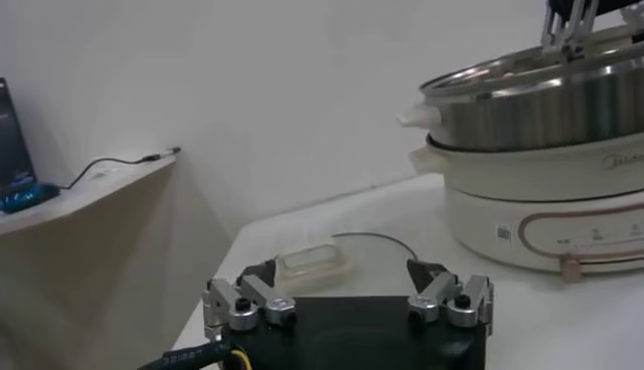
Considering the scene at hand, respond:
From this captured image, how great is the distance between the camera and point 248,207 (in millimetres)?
795

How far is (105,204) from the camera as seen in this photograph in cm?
79.3

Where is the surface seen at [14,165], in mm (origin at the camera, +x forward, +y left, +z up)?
(724, 687, 50)

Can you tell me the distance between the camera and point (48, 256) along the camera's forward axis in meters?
0.840

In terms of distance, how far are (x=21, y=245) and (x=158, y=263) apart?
0.345 metres

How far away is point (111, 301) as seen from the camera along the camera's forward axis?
0.879 meters

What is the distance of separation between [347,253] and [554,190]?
0.298m

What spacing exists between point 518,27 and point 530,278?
1.813ft

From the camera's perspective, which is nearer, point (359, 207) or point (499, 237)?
point (499, 237)

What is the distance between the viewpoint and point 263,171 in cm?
76.8

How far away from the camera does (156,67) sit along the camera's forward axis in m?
0.700

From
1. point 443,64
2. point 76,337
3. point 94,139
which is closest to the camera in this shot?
point 443,64

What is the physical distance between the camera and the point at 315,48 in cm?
68.5

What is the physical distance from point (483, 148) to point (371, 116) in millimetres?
404

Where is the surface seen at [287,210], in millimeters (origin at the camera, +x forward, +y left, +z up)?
(797, 91, -54)

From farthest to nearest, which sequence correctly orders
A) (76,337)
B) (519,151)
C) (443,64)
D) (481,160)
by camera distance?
(76,337)
(443,64)
(481,160)
(519,151)

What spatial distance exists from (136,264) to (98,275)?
11.2 centimetres

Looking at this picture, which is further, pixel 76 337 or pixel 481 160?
pixel 76 337

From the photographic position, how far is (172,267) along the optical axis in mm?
847

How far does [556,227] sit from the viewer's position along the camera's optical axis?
1.064 feet

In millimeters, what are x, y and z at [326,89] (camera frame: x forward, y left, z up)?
(711, -3, 211)

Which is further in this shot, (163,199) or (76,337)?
(76,337)

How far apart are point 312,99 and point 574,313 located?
0.577 metres
